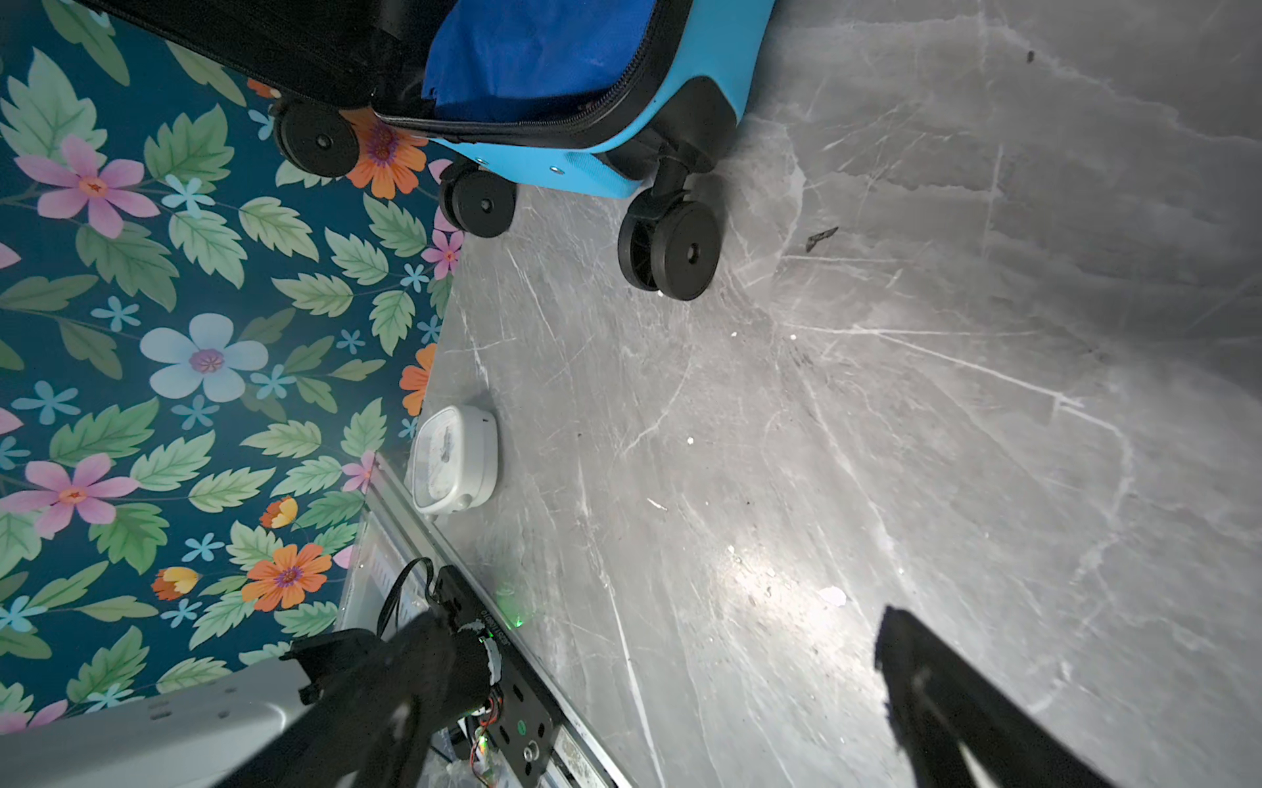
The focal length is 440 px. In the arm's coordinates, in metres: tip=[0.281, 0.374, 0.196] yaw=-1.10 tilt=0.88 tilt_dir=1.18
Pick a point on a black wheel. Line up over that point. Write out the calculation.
Black wheel: at (685, 241)
Where the gripper would land: (866, 526)
Gap right in the picture ≈ -0.080 m
Gap up in the picture ≈ 0.156 m
Picture right, in the arm's axes = (cos(yaw), sin(yaw)) = (cos(-1.10), sin(-1.10)) = (0.454, -0.891)
Picture up, in the arm's axes = (-sin(yaw), cos(yaw)) = (0.891, 0.454)
Move = gap right * picture right + gap up * picture up = -0.080 * (0.454, -0.891) + 0.156 * (0.891, 0.454) = (0.103, 0.142) m
Goal = tip + move = (0.281, 0.374) + (0.103, 0.142) = (0.384, 0.516) m
Length of the move = sqrt(0.103^2 + 0.142^2) = 0.175 m
Lined up to begin with (within 0.02 m)? 0.175 >= 0.02, so no
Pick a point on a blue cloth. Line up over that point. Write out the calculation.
Blue cloth: at (523, 58)
Where the gripper would land: (866, 526)
Gap right in the picture ≈ -0.195 m
Gap up in the picture ≈ 0.311 m
Picture right, in the arm's axes = (cos(yaw), sin(yaw)) = (cos(-1.10), sin(-1.10)) = (0.454, -0.891)
Picture up, in the arm's axes = (-sin(yaw), cos(yaw)) = (0.891, 0.454)
Move = gap right * picture right + gap up * picture up = -0.195 * (0.454, -0.891) + 0.311 * (0.891, 0.454) = (0.189, 0.315) m
Goal = tip + move = (0.281, 0.374) + (0.189, 0.315) = (0.470, 0.689) m
Length of the move = sqrt(0.189^2 + 0.315^2) = 0.367 m
Lined up to begin with (within 0.02 m)? 0.367 >= 0.02, so no
